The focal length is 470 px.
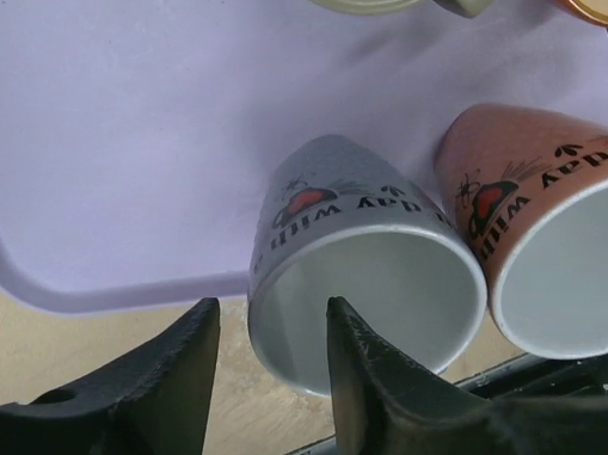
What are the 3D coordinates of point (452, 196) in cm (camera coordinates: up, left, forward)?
(1.1, -5.3, 16.7)

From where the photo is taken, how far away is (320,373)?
5.88 inches

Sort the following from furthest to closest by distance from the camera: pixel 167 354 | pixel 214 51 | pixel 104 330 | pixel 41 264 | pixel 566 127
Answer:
pixel 104 330 → pixel 41 264 → pixel 214 51 → pixel 566 127 → pixel 167 354

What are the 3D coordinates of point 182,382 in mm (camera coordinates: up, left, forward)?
(-31, 24, 92)

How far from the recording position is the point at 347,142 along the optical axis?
0.613 feet

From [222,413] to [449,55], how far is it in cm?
24.4

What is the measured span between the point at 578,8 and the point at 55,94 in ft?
0.587

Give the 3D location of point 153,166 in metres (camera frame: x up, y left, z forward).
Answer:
(0.026, 0.064, 0.198)

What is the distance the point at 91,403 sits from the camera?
2.65 inches

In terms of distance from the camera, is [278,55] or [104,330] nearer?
[278,55]

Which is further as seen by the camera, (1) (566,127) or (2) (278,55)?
(2) (278,55)

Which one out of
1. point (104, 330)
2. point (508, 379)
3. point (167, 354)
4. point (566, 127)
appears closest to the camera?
point (167, 354)

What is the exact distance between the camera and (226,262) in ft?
0.747

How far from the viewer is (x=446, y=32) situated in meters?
0.178

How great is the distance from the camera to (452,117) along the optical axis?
0.645 ft

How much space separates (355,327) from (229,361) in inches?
6.83

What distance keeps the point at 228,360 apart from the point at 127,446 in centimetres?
21.3

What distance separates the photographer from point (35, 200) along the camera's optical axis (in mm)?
202

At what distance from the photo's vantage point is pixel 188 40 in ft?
0.565

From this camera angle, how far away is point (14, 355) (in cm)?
25.5

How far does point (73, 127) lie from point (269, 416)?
8.33 inches

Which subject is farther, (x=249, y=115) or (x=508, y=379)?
(x=508, y=379)

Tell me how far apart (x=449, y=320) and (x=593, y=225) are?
58 millimetres
